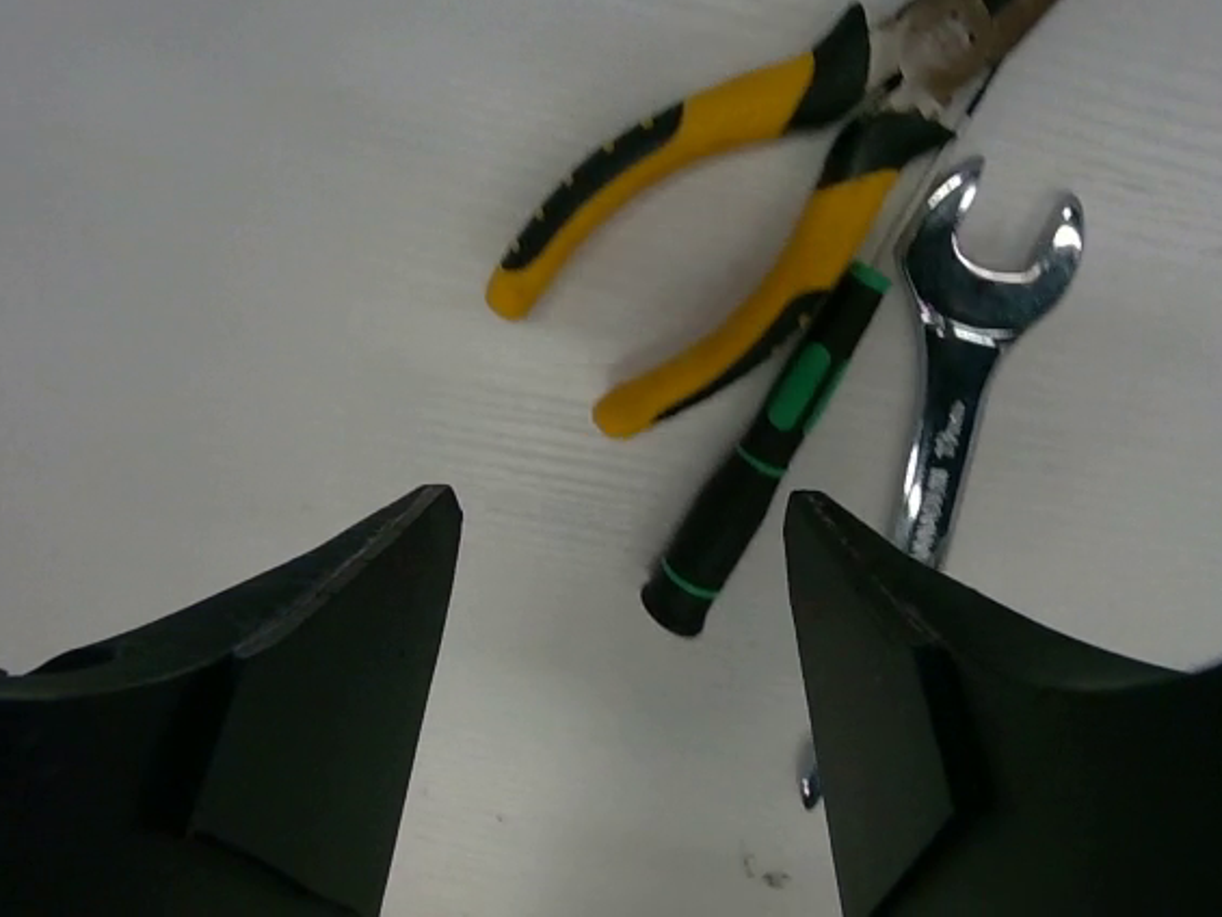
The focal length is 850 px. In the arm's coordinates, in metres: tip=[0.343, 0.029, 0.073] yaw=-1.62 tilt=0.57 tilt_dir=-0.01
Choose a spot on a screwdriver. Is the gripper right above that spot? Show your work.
Screwdriver: at (716, 528)
Where the gripper would land: (629, 425)
Gap right in the image ≈ 0.020 m
Gap up in the image ≈ -0.025 m
Image right, in the arm's axes = (cos(yaw), sin(yaw)) = (cos(-1.62), sin(-1.62)) = (-0.049, -0.999)
Image up, in the arm's axes = (-sin(yaw), cos(yaw)) = (0.999, -0.049)
Move = gap right * image right + gap up * image up = 0.020 * (-0.049, -0.999) + (-0.025) * (0.999, -0.049) = (-0.026, -0.019) m
New position = tip + move = (0.343, 0.029) + (-0.026, -0.019) = (0.317, 0.010) m
Length of the move = sqrt((-0.026)^2 + (-0.019)^2) = 0.032 m
Lined up (within 0.02 m)? 0.032 >= 0.02, so no
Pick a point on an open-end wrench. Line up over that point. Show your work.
Open-end wrench: at (976, 310)
Where the gripper would land: (629, 425)
Gap right in the image ≈ 0.078 m
Gap up in the image ≈ 0.026 m
Image right, in the arm's axes = (cos(yaw), sin(yaw)) = (cos(-1.62), sin(-1.62)) = (-0.049, -0.999)
Image up, in the arm's axes = (-sin(yaw), cos(yaw)) = (0.999, -0.049)
Move = gap right * image right + gap up * image up = 0.078 * (-0.049, -0.999) + 0.026 * (0.999, -0.049) = (0.022, -0.079) m
New position = tip + move = (0.343, 0.029) + (0.022, -0.079) = (0.365, -0.050) m
Length of the move = sqrt(0.022^2 + (-0.079)^2) = 0.082 m
Lined up before moving (within 0.02 m)? 0.082 >= 0.02, so no
